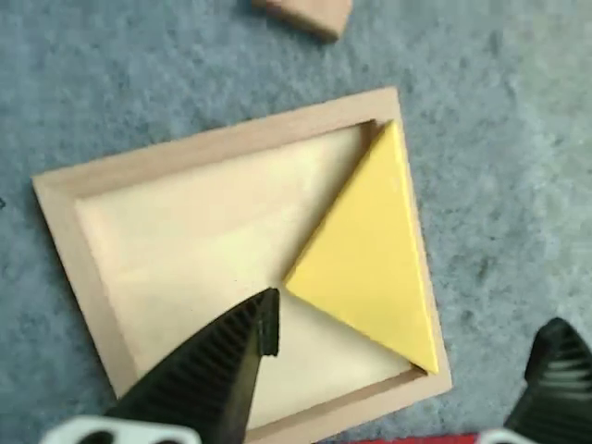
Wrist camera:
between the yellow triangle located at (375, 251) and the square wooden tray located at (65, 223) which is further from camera The yellow triangle
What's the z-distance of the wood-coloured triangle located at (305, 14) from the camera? 5.2 inches
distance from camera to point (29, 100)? 5.2 inches
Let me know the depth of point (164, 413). 3.1 inches
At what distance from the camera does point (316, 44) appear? 5.7 inches
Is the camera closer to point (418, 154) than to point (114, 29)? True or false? False
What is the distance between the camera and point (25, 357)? 5.7 inches
